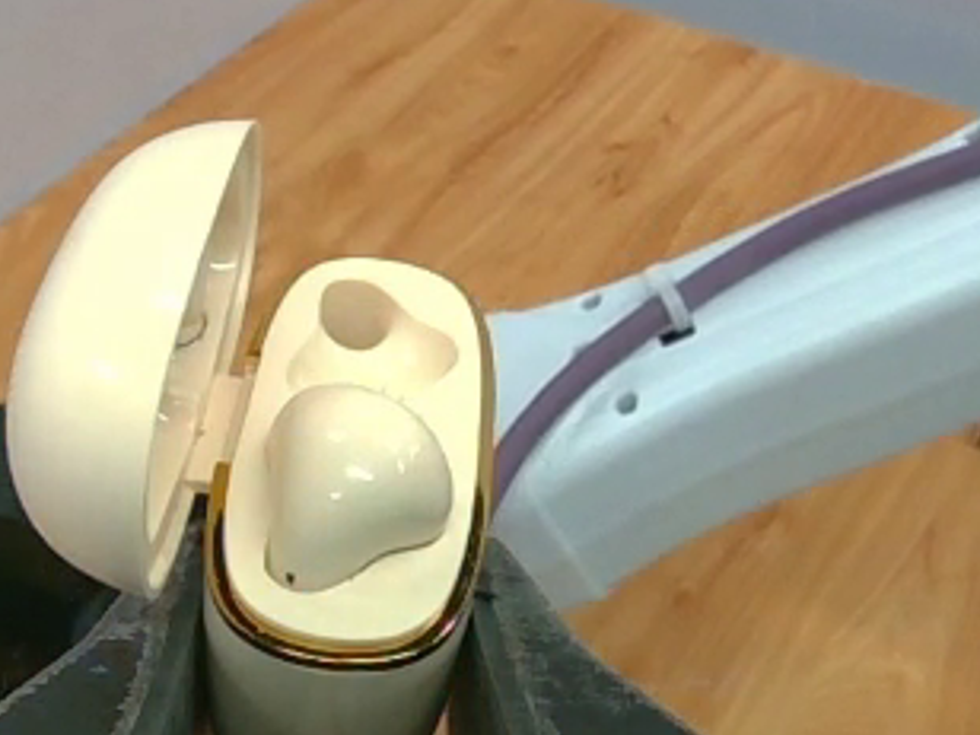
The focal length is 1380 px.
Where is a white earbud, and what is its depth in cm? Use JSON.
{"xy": [361, 466], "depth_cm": 10.7}
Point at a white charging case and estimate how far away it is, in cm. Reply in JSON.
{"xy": [144, 399], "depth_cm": 9.9}
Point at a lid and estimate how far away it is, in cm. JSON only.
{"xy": [135, 313], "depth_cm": 10.3}
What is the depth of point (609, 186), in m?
0.786
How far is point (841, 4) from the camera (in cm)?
88.6
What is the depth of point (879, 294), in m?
0.293
